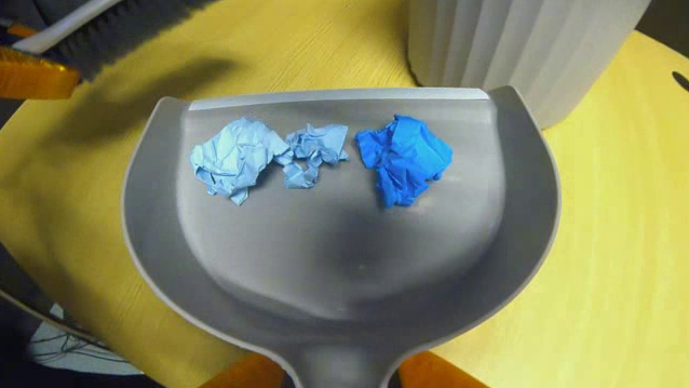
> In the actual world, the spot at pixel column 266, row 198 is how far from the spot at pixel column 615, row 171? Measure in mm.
roughly 214 mm
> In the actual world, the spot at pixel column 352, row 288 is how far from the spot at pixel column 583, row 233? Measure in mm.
roughly 130 mm
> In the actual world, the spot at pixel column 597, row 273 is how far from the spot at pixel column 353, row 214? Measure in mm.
roughly 138 mm
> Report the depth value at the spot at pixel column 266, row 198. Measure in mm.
roughly 174 mm
